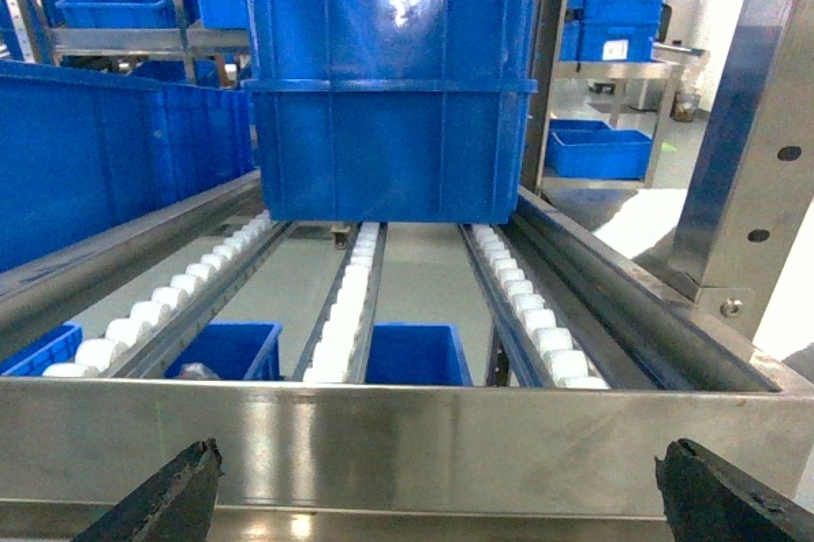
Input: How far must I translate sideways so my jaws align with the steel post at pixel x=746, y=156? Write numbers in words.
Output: one hundred eighty-seven millimetres to the right
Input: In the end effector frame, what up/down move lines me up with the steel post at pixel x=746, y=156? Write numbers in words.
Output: three millimetres up
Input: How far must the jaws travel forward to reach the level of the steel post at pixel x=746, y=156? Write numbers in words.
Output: two hundred thirty-eight millimetres
